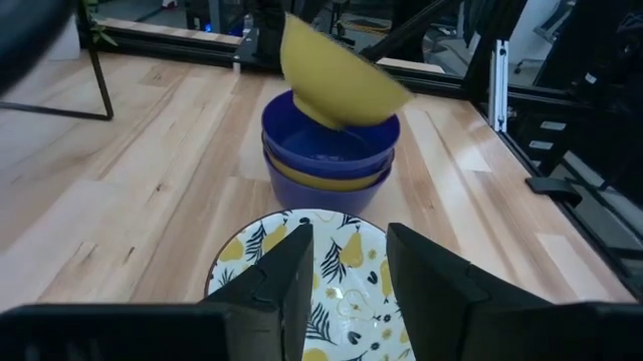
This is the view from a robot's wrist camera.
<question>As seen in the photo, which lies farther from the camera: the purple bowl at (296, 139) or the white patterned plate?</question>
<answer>The purple bowl</answer>
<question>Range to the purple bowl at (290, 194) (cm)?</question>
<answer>27.4 centimetres</answer>
